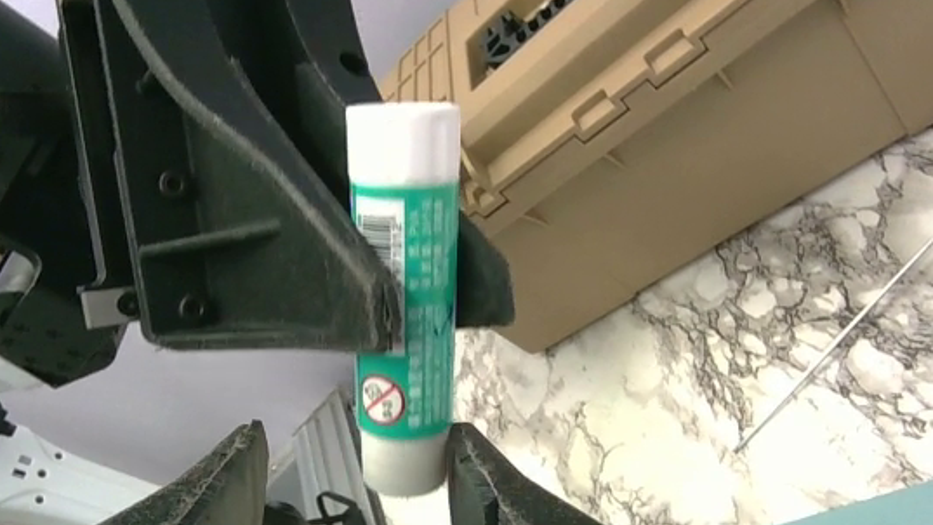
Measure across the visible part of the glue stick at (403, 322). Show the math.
Actual size ≈ 7.3 cm
Edges: (403, 103), (403, 496)
Apparent size = 496 − 103 = 393 px
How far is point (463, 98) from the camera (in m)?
0.458
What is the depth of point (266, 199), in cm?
13.4
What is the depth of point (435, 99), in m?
0.492
